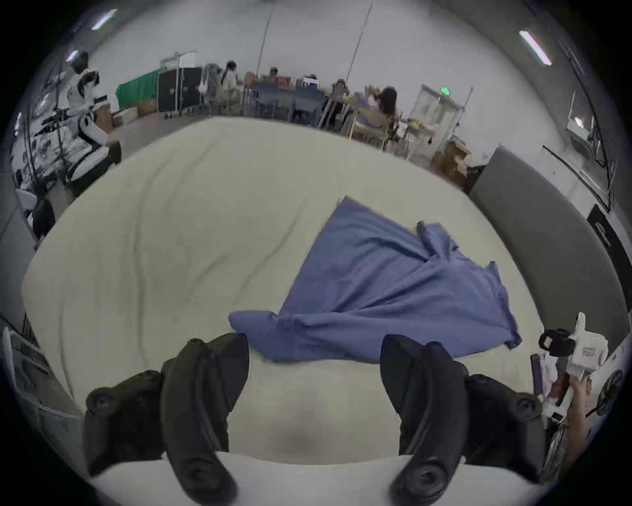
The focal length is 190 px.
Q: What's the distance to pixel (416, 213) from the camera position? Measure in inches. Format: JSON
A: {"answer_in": 22.3}
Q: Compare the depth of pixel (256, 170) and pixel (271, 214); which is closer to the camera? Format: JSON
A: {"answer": "pixel (271, 214)"}
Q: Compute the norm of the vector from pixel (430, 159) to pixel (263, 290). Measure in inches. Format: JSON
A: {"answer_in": 271.6}
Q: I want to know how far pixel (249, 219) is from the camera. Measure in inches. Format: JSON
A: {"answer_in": 14.1}
